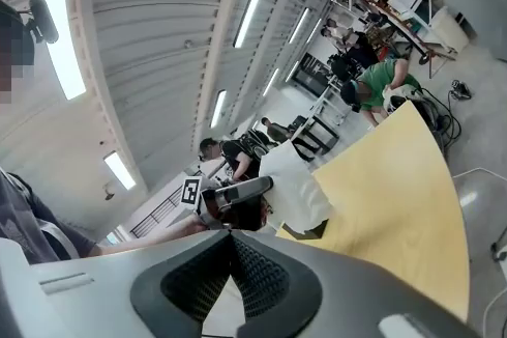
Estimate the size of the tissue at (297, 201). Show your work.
Real size ≈ 14.4 cm
Opposite edges: (270, 151), (312, 229)
Size in pixels = √((312 − 270)² + (229 − 151)²) = 89 px
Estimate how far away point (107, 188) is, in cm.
260.8
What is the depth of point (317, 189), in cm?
21.5
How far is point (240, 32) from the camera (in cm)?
224.6
